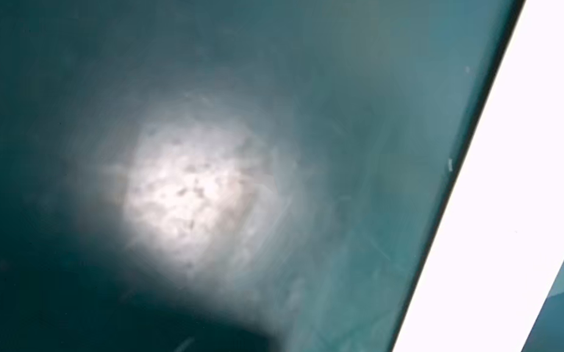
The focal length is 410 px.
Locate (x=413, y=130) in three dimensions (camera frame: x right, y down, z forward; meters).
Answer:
(0.031, -0.010, 0.095)

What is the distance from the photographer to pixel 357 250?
0.101 metres

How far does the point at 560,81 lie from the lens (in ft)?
0.418

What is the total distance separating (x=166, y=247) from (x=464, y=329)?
5.16 inches

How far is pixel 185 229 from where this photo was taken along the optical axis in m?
0.070

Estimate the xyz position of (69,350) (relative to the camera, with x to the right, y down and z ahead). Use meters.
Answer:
(-0.033, 0.025, 0.067)

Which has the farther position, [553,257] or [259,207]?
[553,257]

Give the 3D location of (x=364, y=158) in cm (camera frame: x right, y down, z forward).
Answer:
(1.8, -0.4, 8.9)

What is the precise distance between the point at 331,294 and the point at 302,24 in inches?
2.42

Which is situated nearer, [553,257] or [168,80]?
[168,80]

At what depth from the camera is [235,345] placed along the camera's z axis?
0.089 m

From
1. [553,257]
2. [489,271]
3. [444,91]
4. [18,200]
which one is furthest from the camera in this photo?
[553,257]

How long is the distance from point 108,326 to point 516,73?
0.113m

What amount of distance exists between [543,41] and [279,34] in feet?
0.295

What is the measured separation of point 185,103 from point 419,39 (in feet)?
0.171

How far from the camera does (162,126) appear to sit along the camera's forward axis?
0.060 meters

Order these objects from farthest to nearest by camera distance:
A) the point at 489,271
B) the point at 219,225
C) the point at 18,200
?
the point at 489,271, the point at 219,225, the point at 18,200

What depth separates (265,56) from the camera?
0.214 feet

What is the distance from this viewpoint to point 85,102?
53 millimetres

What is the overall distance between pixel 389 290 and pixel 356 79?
0.205ft

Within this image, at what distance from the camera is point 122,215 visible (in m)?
0.062

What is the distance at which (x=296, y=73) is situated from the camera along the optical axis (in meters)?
0.070
